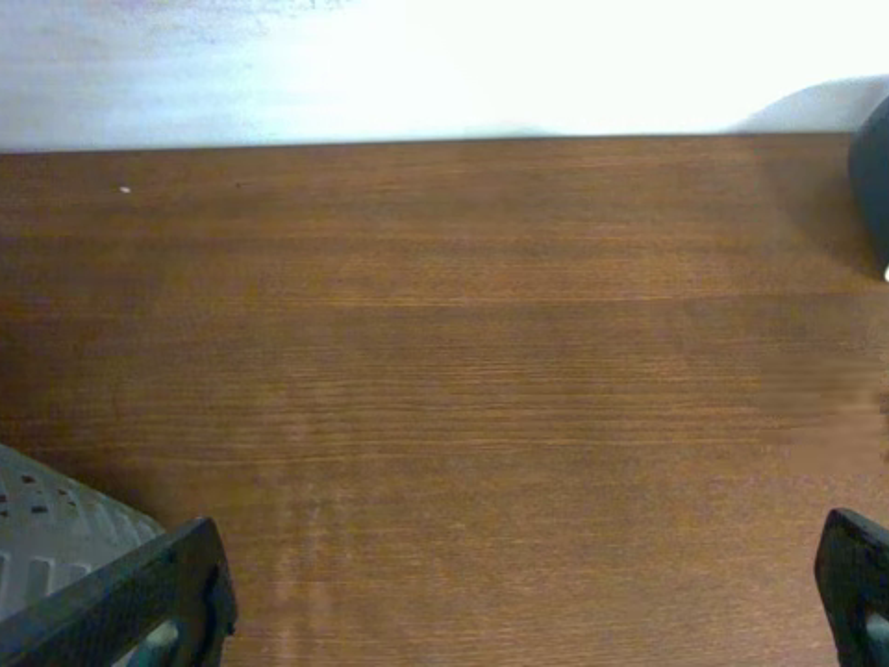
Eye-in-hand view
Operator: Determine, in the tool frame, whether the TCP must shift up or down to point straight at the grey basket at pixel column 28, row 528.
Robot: down
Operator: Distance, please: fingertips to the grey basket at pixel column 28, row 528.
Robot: approx. 221 mm
